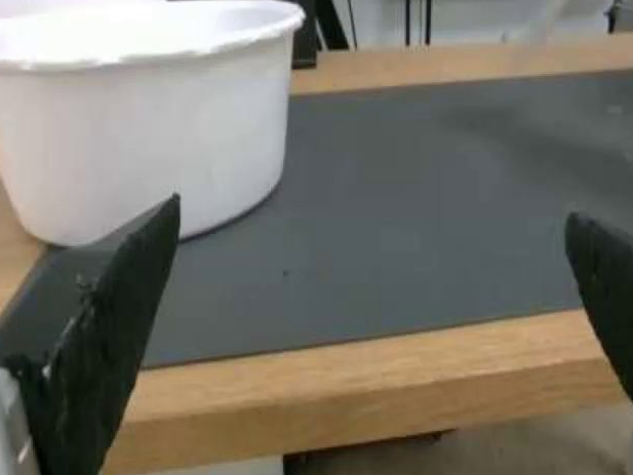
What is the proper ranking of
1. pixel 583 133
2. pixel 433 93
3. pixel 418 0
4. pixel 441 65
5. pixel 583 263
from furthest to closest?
pixel 418 0
pixel 441 65
pixel 433 93
pixel 583 133
pixel 583 263

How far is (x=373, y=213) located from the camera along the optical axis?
0.33 m

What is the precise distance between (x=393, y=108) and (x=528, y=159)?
16.4cm

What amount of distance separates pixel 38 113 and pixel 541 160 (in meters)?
0.34

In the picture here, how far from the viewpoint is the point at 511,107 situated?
1.660 feet

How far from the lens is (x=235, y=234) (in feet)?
1.02

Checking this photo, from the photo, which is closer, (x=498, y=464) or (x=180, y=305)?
(x=180, y=305)

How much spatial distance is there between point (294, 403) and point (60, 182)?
0.551 ft

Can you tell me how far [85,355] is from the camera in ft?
0.28

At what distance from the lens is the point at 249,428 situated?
0.21 m

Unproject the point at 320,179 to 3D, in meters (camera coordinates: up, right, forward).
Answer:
(0.033, 0.003, 0.375)

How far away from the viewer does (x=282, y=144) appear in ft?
1.17

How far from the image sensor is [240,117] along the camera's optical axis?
295 millimetres

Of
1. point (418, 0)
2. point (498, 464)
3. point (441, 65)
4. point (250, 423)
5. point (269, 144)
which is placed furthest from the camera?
point (418, 0)

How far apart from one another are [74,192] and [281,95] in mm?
133

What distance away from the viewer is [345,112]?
511 mm

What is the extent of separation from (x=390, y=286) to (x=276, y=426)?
0.279 ft

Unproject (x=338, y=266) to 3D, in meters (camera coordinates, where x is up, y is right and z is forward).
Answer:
(-0.012, 0.012, 0.279)

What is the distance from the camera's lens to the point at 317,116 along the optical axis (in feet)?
1.67

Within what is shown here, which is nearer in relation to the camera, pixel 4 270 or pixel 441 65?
pixel 4 270

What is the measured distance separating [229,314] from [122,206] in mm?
84

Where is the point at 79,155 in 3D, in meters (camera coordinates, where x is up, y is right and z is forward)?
(0.033, -0.127, 0.267)

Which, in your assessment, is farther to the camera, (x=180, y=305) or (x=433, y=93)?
(x=433, y=93)
